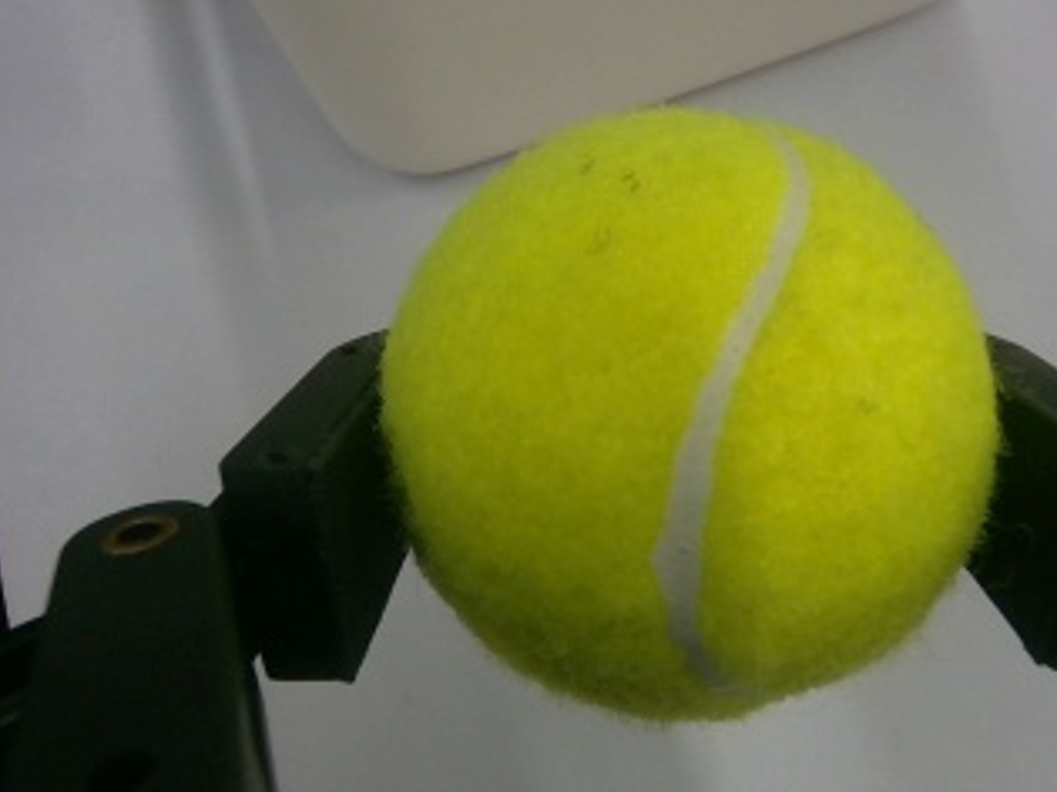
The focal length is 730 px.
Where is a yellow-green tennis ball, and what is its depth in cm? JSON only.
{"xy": [689, 417], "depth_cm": 6.1}
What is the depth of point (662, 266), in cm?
6.4
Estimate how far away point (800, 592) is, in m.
0.063
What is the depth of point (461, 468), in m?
0.068
